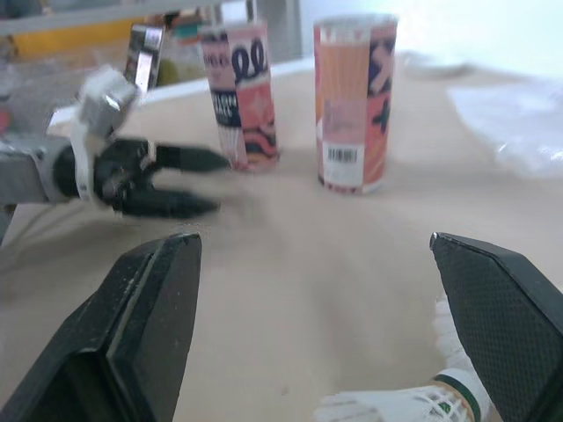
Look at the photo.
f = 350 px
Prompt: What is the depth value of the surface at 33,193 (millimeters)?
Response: 299 mm.

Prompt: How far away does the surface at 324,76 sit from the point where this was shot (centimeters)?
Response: 28.2 cm.

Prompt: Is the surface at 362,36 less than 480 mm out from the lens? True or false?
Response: True.

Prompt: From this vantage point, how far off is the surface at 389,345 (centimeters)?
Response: 19.6 cm.

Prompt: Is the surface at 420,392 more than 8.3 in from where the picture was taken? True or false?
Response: False.

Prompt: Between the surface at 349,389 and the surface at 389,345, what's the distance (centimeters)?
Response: 3.6 cm.

